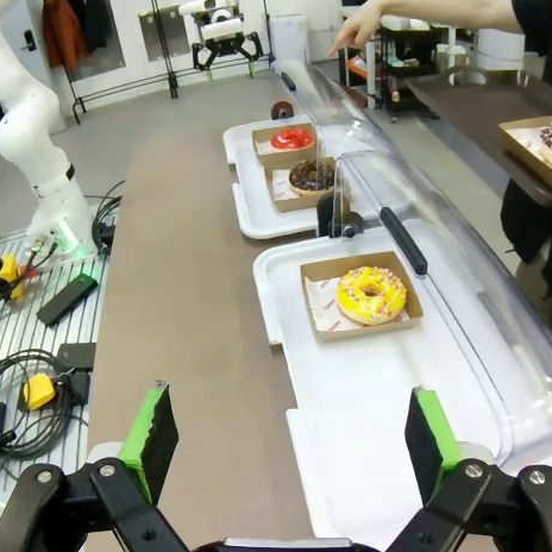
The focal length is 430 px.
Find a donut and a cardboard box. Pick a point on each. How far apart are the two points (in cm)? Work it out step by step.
Donut: at (370, 293), depth ≈ 57.2 cm
Cardboard box: at (328, 269), depth ≈ 62.3 cm
Difference across the image ≈ 6.0 cm
Depth difference = 62.3 - 57.2 = 5.1 cm
Distance = √(difference across the image² + depth difference²) = √(6.0² + 5.1²) = 7.9 cm
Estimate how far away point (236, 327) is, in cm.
59.7
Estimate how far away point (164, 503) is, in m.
0.425
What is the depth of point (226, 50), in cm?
78.4
